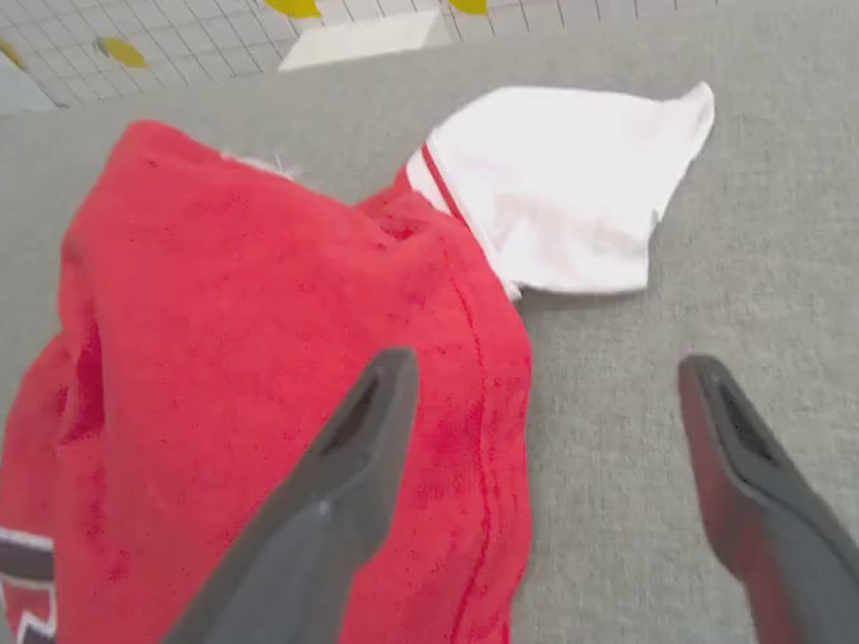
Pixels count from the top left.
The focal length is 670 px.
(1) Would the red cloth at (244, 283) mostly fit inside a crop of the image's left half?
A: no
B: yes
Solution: B
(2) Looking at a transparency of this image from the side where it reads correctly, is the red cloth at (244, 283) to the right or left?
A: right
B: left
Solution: B
